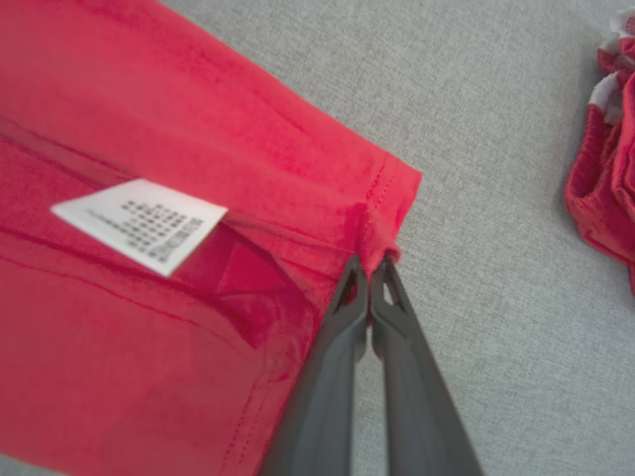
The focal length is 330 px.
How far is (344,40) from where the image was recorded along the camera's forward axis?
14.5 cm

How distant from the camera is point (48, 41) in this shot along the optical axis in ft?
0.390

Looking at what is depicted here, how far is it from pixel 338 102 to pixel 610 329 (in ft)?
0.663

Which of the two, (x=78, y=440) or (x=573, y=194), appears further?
(x=573, y=194)

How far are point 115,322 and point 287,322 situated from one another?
6.1cm

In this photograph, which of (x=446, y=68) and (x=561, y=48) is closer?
(x=446, y=68)

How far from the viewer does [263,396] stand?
5.09 inches

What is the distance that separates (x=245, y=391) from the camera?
0.427 ft

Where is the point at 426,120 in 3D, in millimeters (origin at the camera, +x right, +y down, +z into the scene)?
(53, -57, 151)

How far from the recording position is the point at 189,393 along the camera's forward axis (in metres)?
0.127

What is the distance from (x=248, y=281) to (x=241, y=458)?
66mm

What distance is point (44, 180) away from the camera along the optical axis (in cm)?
12.2

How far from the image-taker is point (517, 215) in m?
0.160

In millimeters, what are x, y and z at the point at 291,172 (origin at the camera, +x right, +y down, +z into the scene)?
(-10, -26, 133)

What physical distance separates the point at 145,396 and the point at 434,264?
0.420 feet

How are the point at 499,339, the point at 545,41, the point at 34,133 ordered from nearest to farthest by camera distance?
the point at 34,133 < the point at 499,339 < the point at 545,41

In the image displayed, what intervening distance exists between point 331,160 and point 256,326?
74 mm

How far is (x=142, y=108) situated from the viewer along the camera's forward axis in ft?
0.401

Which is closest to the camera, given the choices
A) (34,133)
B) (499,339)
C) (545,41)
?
(34,133)

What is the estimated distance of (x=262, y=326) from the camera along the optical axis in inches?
5.30

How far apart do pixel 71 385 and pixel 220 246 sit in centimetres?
6.9

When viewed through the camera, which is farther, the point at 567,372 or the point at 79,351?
the point at 567,372

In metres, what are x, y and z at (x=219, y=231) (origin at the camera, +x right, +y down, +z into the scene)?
(-0.037, -0.003, 0.130)
